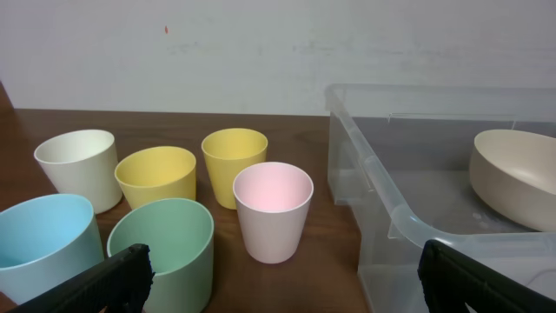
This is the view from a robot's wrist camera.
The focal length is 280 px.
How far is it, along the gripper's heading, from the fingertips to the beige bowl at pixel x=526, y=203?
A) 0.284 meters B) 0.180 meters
B) 0.180 meters
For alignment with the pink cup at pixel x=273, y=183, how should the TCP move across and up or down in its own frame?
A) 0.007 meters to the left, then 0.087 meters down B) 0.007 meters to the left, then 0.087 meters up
A) 0.007 meters to the left, then 0.087 meters down
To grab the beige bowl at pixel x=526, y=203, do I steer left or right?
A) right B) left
A) right
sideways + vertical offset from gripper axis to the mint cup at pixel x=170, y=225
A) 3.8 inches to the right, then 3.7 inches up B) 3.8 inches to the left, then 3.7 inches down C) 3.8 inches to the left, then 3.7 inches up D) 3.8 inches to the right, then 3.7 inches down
B) 3.8 inches to the left, then 3.7 inches down
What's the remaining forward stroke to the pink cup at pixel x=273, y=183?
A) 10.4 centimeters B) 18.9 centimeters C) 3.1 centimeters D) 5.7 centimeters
B) 18.9 centimeters
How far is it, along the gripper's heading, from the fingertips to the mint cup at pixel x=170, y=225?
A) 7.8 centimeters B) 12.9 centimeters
B) 12.9 centimeters
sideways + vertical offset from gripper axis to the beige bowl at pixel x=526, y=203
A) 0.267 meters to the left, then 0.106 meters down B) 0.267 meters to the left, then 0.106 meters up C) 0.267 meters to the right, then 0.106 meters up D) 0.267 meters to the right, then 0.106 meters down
D) 0.267 meters to the right, then 0.106 meters down
